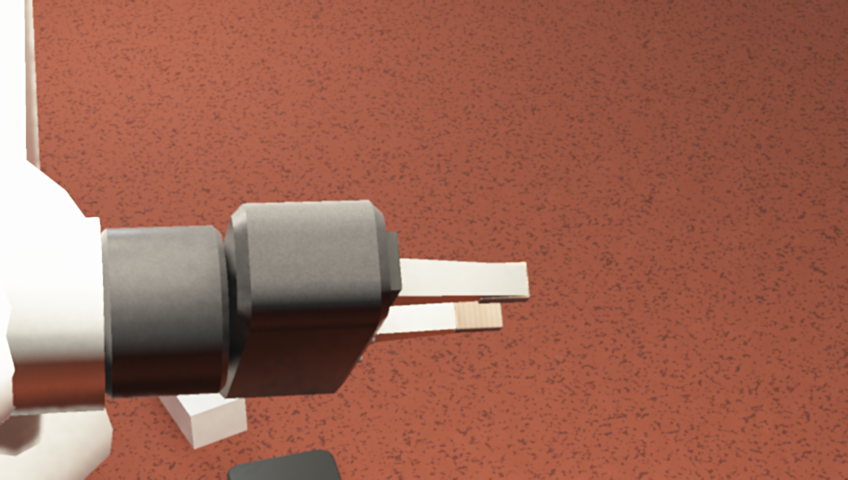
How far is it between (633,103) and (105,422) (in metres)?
0.73

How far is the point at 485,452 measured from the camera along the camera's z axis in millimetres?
1213

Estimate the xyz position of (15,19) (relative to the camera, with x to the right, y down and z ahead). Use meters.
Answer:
(-0.172, -0.093, 0.715)

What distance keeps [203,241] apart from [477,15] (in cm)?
109.6

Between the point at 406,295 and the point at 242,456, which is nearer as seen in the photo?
the point at 406,295

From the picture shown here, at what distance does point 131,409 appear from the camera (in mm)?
1252

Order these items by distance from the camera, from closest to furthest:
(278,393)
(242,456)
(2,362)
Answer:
1. (2,362)
2. (278,393)
3. (242,456)

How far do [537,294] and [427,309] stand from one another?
612 millimetres

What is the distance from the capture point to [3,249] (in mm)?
669

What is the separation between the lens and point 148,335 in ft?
2.23

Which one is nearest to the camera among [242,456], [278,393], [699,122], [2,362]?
[2,362]

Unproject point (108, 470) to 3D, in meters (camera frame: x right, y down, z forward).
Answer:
(-0.223, 0.163, 1.198)

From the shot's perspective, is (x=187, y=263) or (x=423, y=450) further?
(x=423, y=450)

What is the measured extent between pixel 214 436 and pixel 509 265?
55.2 centimetres

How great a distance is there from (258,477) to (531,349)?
24.9 cm

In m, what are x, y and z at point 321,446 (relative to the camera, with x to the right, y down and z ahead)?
(-0.074, 0.148, 1.218)

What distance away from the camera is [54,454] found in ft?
3.30

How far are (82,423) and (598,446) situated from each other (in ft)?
1.26

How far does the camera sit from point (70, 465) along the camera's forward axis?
101.9 centimetres

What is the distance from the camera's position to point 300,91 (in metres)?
1.63

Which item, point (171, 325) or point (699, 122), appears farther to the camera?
point (699, 122)

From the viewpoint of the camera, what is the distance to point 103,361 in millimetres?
674

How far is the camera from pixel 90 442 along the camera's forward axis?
1.03 meters
